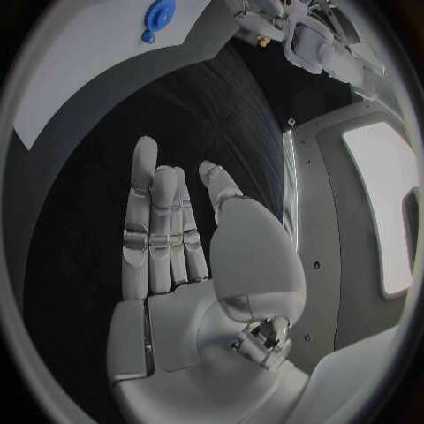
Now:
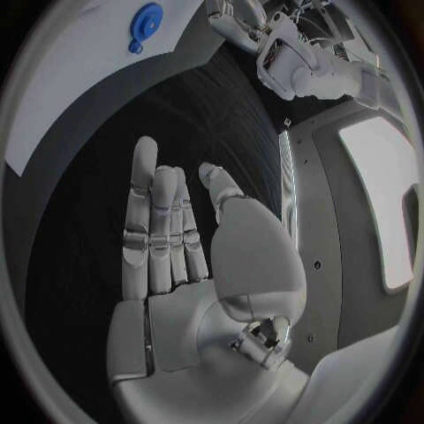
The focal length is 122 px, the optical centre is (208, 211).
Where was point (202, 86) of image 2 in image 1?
[208, 81]
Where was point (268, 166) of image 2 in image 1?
[271, 164]
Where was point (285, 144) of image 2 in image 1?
[289, 143]
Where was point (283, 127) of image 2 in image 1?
[288, 126]
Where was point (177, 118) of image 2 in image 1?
[182, 112]
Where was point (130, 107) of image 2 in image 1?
[136, 98]
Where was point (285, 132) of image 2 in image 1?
[289, 132]
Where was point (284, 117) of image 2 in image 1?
[289, 117]
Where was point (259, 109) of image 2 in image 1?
[263, 107]
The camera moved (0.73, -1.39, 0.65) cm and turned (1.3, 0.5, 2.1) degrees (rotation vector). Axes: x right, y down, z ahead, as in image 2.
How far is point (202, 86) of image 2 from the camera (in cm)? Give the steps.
Match in image 1: (208, 81)
Lens distortion: small
Corrected for the turn = (208, 81) rotated by (-1.3, -0.5, -2.1) degrees = (202, 87)
Disparity in y = 87 - 86 = 1 px, too small to triangulate
Depth by eye ≈ 82.6 cm
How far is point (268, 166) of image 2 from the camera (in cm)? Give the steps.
Match in image 1: (271, 164)
Lens distortion: too large to triangulate
Depth by eye ≈ 146.6 cm
